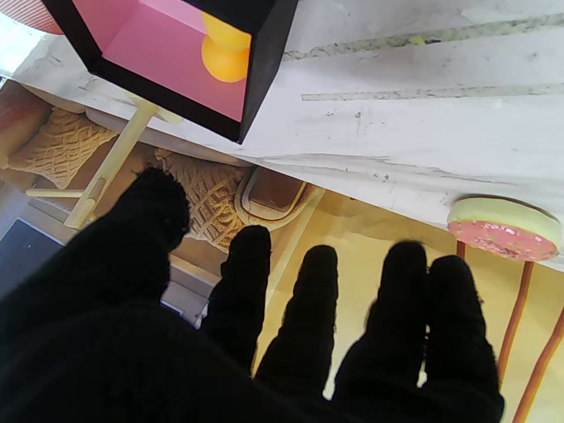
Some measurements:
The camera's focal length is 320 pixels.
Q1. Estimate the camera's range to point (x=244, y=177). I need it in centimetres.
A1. Approx. 62.3 cm

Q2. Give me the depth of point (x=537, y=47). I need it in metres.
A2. Approx. 0.167 m

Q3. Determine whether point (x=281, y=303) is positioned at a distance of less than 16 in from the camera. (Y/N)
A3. N

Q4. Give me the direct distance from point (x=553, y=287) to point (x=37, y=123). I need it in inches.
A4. Approx. 44.0 in

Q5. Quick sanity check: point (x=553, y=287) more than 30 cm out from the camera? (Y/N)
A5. Y

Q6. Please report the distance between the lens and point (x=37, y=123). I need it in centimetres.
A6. Approx. 80.3 cm

